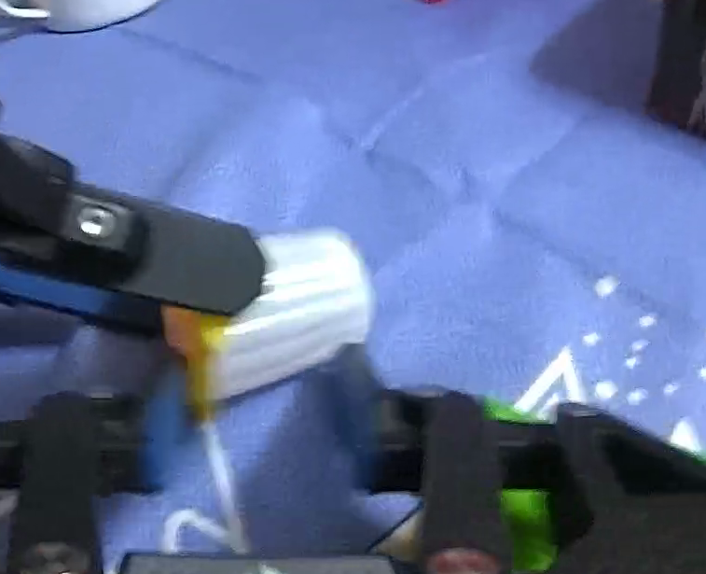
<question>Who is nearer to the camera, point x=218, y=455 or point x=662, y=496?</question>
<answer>point x=662, y=496</answer>
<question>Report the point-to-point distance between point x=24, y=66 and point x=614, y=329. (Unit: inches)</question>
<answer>11.0</answer>
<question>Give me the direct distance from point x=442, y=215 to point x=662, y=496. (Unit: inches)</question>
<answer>4.9</answer>
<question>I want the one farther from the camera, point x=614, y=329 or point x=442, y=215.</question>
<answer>point x=442, y=215</answer>
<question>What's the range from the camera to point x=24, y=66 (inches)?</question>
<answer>11.5</answer>
